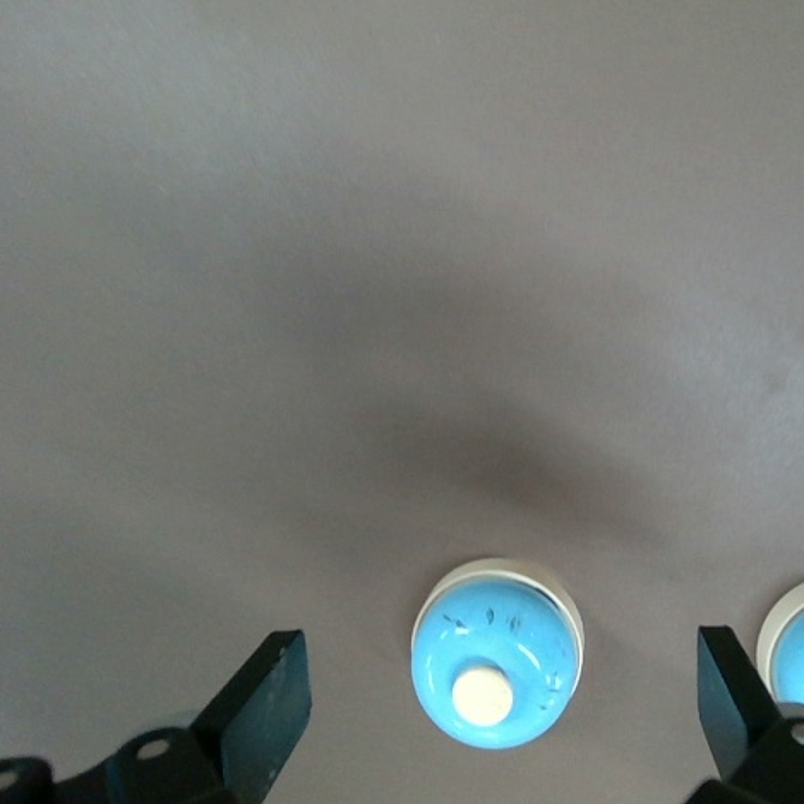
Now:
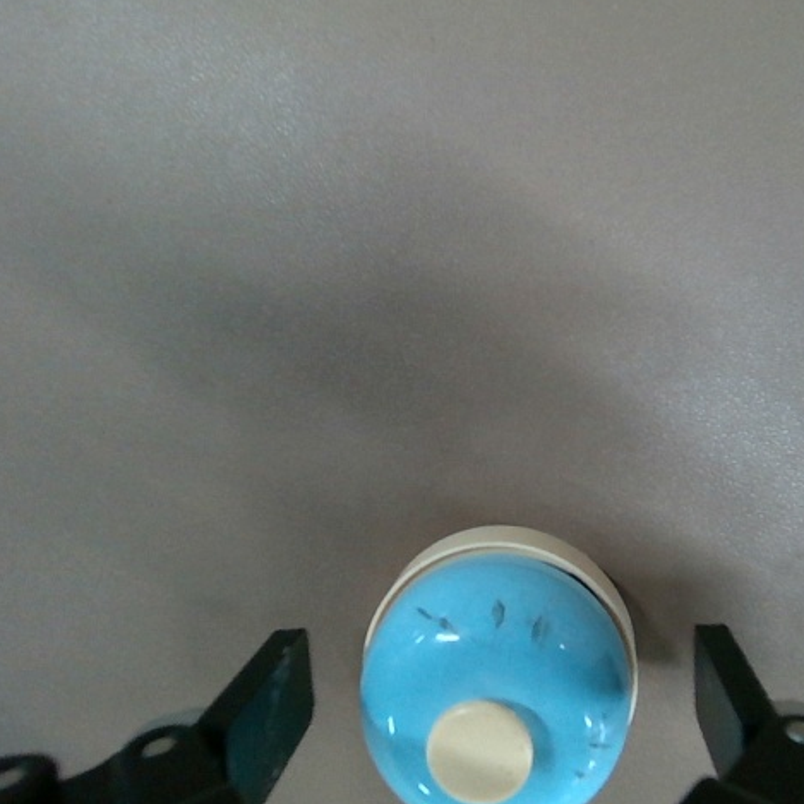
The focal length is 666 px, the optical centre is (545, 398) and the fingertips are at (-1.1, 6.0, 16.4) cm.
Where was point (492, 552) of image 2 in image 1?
[486, 578]
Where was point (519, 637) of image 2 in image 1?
[502, 629]
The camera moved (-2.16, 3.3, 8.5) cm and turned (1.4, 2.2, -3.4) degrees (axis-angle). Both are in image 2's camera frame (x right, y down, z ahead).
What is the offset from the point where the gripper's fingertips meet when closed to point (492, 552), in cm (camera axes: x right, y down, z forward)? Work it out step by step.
In image 1: (486, 578)
Lens distortion: small
Without the rotation = (486, 578) rotated by (-1.4, -2.2, 3.4) degrees = (448, 592)
Disparity in x = 448 − 492 = -44 px
Pixels from centre = 448 − 545 = -97 px
Depth = (focal length × move right − pixels from centre × move ahead) / disparity = (666 × (-2.16) − (-97) × 8.5) / (-44) = (-1438.56 − (-824.5)) / (-44) = -614.06 / (-44) = 14.0 cm
Right of the camera = (x − centre x) × depth / focal length = (492 − 545) × 14.0 / 666 = -1.1 cm
Down from the camera = (y − centre y) × depth / focal length = (552 − 398) × 14.0 / 666 = 3.2 cm
From the fingertips = (right, down, depth) − fingertips = (-1.1, 3.2, 14.0) − (-1.1, 6.0, 16.4) = (0.0, -2.8, -2.4) cm
Would the fingertips close on that exact spot? no
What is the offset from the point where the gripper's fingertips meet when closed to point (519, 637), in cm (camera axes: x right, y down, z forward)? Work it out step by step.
In image 1: (502, 629)
Lens distortion: small
Without the rotation = (502, 629) rotated by (-1.4, -2.2, 3.4) degrees = (461, 644)
Disparity in x = 461 − 519 = -58 px
Pixels from centre = 461 − 545 = -84 px
Depth = (focal length × move right − pixels from centre × move ahead) / disparity = (666 × (-2.16) − (-84) × 8.5) / (-58) = (-1438.56 − (-714)) / (-58) = -724.56 / (-58) = 12.5 cm
Right of the camera = (x − centre x) × depth / focal length = (519 − 545) × 12.5 / 666 = -0.5 cm
Down from the camera = (y − centre y) × depth / focal length = (637 − 398) × 12.5 / 666 = 4.5 cm
From the fingertips = (right, down, depth) − fingertips = (-0.5, 4.5, 12.5) − (-1.1, 6.0, 16.4) = (0.6, -1.5, -3.9) cm
Would the fingertips close on that exact spot? no
